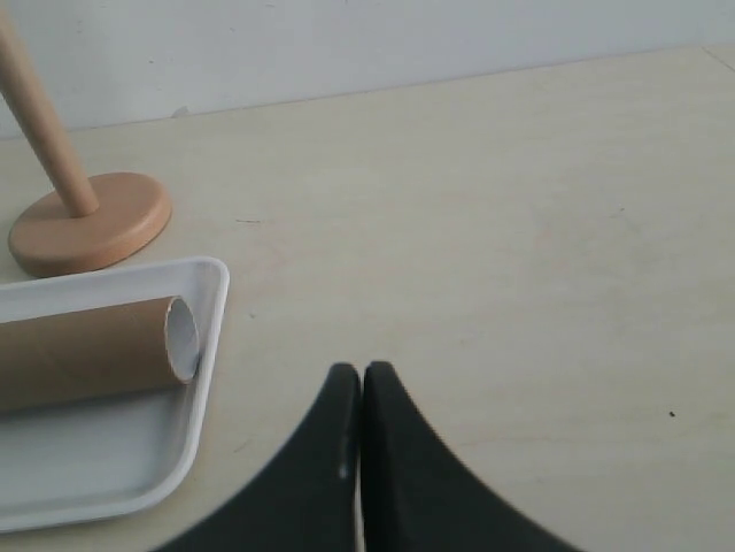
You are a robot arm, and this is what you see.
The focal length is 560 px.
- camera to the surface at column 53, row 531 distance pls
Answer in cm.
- 28.2 cm.
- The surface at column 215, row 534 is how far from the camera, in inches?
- 2.4 in.
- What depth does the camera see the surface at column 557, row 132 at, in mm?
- 528 mm.
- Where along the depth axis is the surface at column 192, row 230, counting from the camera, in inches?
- 18.7 in.
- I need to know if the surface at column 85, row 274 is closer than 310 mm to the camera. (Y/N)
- N.
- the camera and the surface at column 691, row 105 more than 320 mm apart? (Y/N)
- Y.
